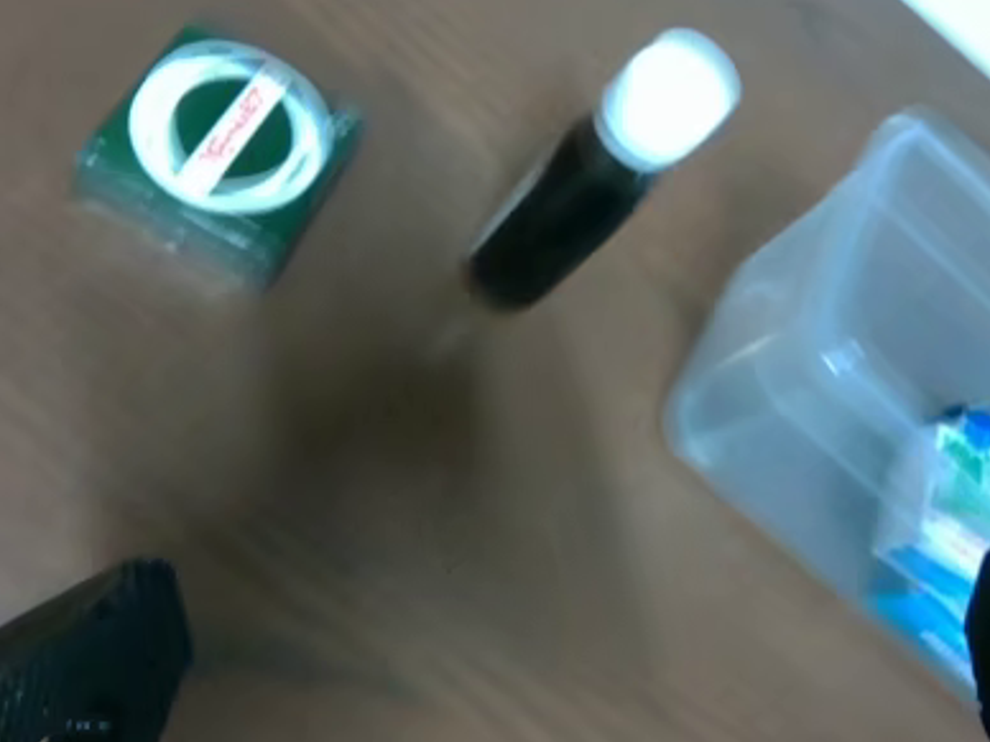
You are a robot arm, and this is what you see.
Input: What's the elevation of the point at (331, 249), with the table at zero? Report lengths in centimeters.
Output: Approximately 0.0cm
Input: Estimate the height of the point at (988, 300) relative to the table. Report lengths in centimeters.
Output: Approximately 6.9cm
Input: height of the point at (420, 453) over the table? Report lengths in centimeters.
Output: Approximately 0.0cm
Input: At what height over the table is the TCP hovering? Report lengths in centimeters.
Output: Approximately 16.9cm
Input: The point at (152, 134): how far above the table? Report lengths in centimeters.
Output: Approximately 2.6cm
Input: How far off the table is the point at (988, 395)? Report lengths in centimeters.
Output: Approximately 3.6cm
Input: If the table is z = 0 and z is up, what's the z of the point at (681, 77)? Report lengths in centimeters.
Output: Approximately 11.3cm
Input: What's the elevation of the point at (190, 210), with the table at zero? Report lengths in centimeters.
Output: Approximately 2.5cm
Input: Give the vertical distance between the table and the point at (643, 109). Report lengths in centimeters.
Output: Approximately 10.7cm
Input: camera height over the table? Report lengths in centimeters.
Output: Approximately 25.8cm
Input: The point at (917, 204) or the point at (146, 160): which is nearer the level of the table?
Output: The point at (146, 160)
